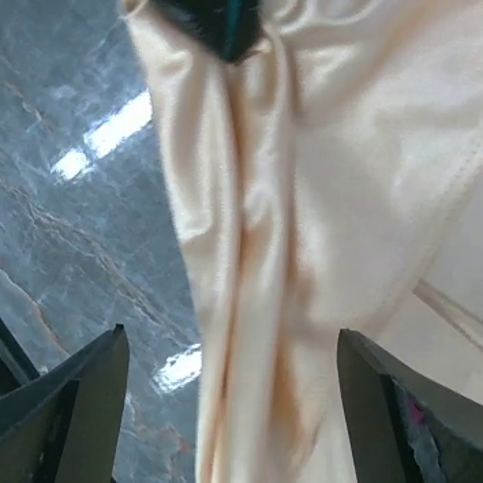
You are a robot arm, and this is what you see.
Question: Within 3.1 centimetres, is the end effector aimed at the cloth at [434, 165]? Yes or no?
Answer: no

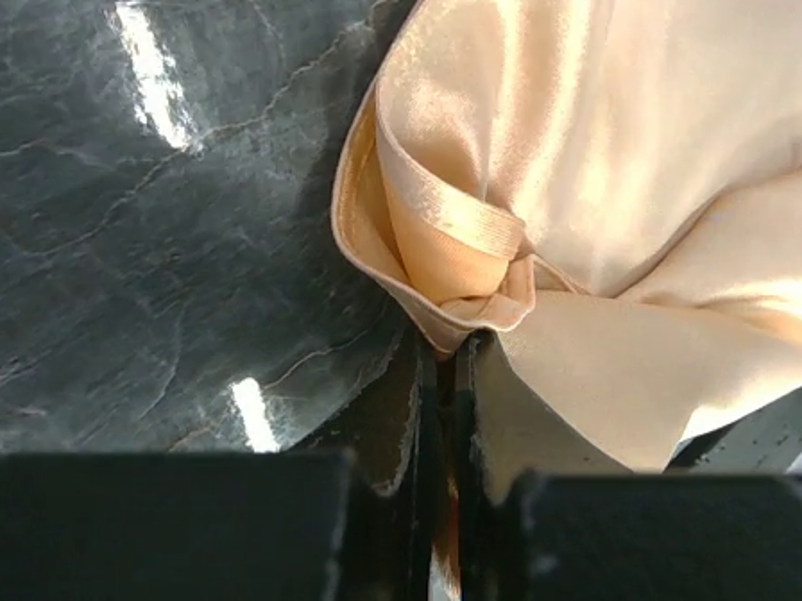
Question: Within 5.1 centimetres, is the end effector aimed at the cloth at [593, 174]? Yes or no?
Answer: yes

